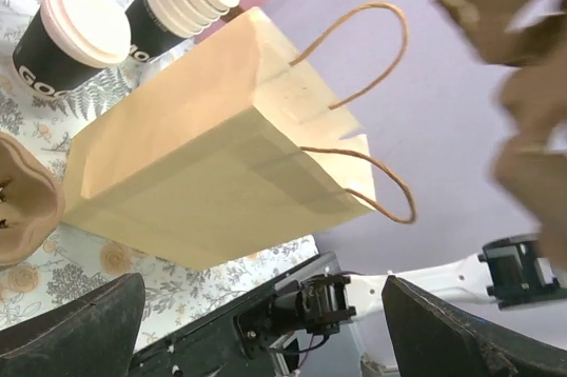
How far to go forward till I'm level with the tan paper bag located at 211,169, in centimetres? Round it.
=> 19
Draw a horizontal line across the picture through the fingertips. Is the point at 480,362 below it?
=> Yes.
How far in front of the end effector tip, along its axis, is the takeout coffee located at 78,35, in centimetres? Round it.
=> 30
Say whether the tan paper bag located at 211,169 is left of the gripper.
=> Yes.
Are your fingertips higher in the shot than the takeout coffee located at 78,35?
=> No.
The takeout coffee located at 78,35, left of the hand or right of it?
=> left
